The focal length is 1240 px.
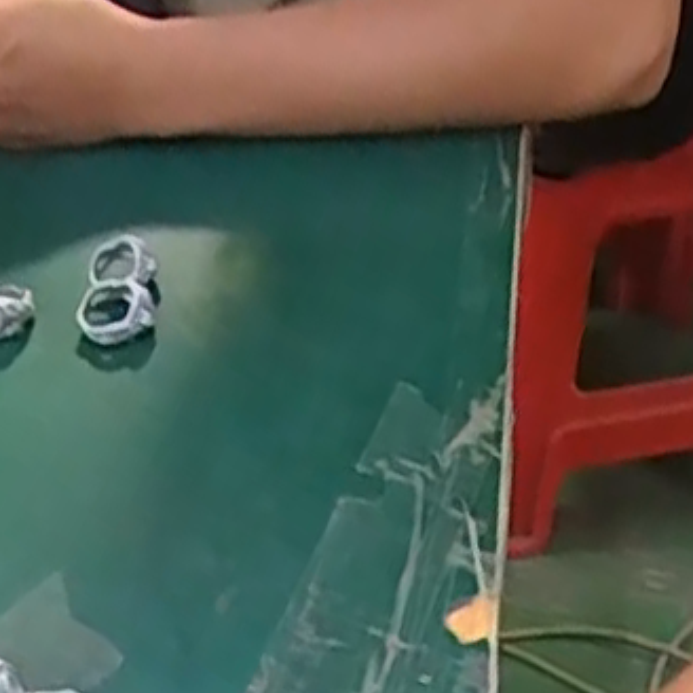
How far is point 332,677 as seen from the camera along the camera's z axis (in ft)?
1.223

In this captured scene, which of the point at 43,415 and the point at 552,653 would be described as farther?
the point at 552,653

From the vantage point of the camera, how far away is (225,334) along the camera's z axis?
0.493 meters

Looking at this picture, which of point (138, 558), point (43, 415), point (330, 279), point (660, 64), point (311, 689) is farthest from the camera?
point (660, 64)

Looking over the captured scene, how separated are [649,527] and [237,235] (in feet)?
3.419

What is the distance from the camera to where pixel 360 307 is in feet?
1.663

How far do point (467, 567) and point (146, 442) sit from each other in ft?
0.419

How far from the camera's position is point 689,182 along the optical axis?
1.182m

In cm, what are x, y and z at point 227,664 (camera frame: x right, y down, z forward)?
(-3.6, 9.7, 37.7)

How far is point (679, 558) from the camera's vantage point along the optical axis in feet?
4.858

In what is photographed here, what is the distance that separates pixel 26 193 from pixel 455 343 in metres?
0.217

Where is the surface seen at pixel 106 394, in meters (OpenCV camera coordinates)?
(-0.091, 0.018, 0.469)

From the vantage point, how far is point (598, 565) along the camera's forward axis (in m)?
1.366

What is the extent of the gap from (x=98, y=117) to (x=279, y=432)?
0.684ft

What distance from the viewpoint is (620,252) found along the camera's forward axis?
1.490 m

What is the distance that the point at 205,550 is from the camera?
1.357 ft

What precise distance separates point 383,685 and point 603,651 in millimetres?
925

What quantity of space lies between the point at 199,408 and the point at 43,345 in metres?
0.074

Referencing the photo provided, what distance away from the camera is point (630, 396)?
1.306 m

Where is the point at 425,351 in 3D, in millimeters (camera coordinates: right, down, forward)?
(31, 2, 483)

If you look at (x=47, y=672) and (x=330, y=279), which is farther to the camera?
(x=330, y=279)

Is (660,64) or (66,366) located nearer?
(66,366)

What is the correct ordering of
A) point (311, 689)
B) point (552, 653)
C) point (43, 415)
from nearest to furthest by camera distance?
point (311, 689)
point (43, 415)
point (552, 653)
